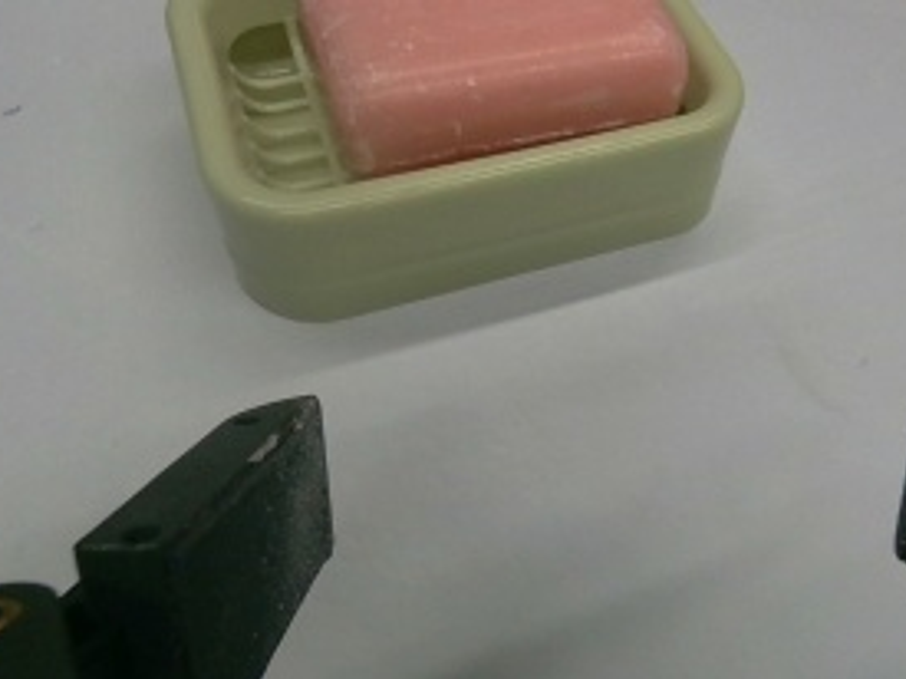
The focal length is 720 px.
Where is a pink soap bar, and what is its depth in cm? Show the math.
Location: (462, 77)
Endpoints: (327, 87), (683, 87)
Size in pixels = 683 − 327 = 356 px
Actual size ≈ 7.5 cm
Depth = focal length × actual size ÷ size in pixels = 720 × 7.5 ÷ 356 = 15.2 cm
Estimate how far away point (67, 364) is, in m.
0.152
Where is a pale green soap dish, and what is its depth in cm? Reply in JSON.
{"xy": [347, 245], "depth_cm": 14.5}
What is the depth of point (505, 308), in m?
0.169
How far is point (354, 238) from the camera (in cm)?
14.5
